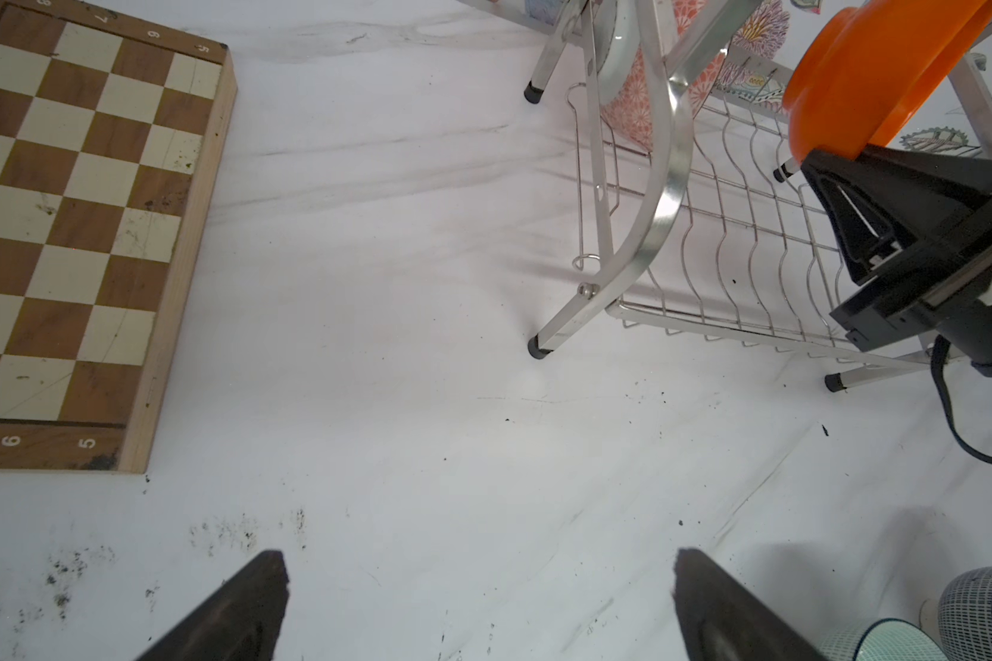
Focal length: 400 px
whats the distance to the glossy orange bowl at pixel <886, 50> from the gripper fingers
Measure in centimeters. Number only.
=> 29
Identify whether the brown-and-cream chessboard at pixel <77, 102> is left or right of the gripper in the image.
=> left
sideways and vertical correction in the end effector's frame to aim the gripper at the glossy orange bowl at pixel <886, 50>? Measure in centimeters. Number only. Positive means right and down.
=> (20, -12)
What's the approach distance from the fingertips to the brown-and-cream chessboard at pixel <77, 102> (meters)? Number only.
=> 0.18
